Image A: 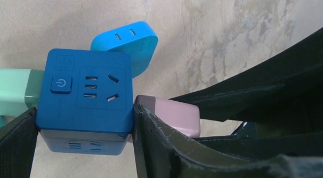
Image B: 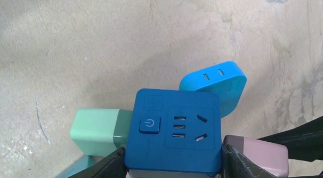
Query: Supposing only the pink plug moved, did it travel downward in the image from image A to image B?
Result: yes
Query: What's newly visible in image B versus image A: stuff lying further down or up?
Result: up
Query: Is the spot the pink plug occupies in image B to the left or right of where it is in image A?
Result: right
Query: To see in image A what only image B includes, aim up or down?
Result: up
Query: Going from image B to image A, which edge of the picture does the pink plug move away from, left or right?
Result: right
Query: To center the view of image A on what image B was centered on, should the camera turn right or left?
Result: left
